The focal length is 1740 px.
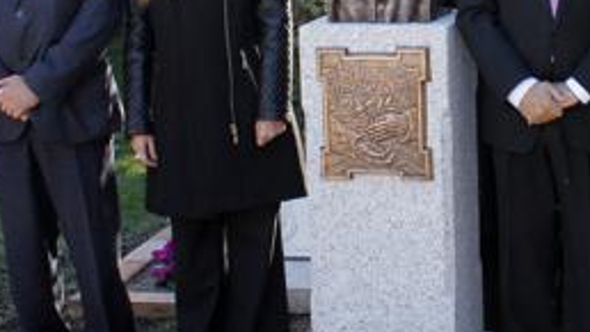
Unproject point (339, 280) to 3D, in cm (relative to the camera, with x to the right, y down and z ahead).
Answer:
(15, 37, 571)

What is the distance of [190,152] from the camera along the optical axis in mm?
5648

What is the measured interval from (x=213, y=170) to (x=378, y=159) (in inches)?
21.1

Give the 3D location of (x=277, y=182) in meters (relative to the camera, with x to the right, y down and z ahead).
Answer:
(-0.06, 0.05, 5.71)

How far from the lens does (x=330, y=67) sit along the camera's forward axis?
5.53m

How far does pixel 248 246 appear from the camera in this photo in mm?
5835

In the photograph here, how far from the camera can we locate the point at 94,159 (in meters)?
5.84

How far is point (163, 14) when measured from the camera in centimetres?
563

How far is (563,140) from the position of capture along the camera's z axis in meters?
5.37

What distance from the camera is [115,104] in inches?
232

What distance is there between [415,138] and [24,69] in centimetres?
131

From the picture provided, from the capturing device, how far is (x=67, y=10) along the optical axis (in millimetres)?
5729

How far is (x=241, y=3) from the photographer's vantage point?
5.60 m

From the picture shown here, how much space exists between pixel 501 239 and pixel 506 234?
0.05m

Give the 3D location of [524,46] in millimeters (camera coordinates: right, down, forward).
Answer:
(715, -369, 5369)

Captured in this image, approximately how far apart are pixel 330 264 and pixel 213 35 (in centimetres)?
84

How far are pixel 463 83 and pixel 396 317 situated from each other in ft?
2.59
